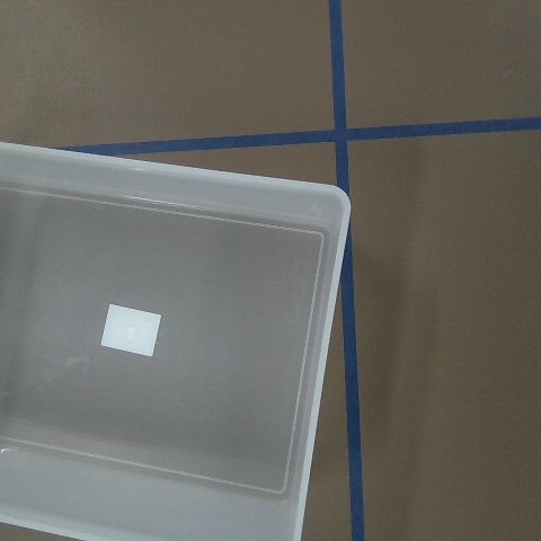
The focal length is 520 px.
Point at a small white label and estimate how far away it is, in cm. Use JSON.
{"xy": [132, 329], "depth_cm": 43.7}
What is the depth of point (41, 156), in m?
0.349
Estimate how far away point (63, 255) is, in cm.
44.7
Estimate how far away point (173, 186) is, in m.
0.379
